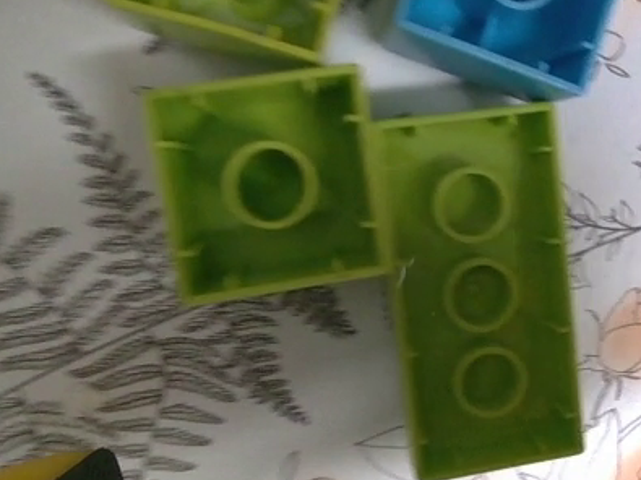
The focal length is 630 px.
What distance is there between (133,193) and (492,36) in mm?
68

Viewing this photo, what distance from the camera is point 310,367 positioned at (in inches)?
4.79

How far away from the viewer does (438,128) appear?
107 millimetres

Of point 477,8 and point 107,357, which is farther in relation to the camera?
point 107,357

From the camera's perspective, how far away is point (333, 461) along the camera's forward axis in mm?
124

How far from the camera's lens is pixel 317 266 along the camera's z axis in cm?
10.3

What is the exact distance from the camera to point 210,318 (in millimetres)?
120

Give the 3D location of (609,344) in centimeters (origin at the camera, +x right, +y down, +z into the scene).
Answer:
(5.9, 2.1, 12.2)

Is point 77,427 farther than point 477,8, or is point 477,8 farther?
point 77,427

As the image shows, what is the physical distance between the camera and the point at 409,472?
0.124 meters

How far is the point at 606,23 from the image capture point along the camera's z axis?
9.2cm

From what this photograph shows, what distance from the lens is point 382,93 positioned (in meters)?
0.116

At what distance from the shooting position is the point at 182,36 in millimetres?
106

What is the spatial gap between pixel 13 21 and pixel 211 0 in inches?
1.47

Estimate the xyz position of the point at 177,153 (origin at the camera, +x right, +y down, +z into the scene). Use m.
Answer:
(-0.021, -0.013, 0.098)

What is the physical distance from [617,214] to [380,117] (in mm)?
51

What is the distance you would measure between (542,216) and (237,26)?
0.197ft

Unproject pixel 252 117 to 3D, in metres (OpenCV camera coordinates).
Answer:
(-0.010, -0.019, 0.099)

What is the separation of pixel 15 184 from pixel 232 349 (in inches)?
1.88

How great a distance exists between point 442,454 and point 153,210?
6.8cm
